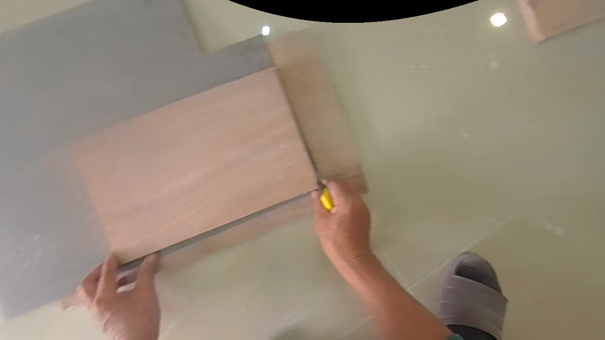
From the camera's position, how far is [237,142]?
0.423m

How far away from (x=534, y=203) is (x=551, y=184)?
0.175 ft

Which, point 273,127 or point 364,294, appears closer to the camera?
point 364,294

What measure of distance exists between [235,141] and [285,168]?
89mm

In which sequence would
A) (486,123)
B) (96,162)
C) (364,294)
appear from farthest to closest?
(486,123) → (96,162) → (364,294)

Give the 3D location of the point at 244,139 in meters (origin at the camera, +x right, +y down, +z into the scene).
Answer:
(-0.092, -0.049, 0.423)

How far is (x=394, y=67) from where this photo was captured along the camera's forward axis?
1.547 ft

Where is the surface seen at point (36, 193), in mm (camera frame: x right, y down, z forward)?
(-407, 35, 410)

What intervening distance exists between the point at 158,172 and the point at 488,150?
76.4 centimetres

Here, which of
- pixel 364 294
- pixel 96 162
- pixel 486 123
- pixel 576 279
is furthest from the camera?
pixel 486 123

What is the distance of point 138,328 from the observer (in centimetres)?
35.1

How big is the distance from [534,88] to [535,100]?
0.027 m

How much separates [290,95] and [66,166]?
1.180ft

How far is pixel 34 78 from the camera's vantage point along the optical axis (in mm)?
420

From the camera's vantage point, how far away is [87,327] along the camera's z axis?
44.5 cm

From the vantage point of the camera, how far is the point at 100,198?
0.410m

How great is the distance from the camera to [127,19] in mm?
433

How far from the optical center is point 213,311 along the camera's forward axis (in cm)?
45.1

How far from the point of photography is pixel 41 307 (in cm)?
42.5

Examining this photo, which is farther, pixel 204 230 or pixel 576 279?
pixel 576 279

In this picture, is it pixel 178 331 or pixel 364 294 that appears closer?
pixel 364 294

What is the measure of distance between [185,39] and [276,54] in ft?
0.498

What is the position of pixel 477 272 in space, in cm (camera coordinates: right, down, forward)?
(29.5, 17.3, 45.4)
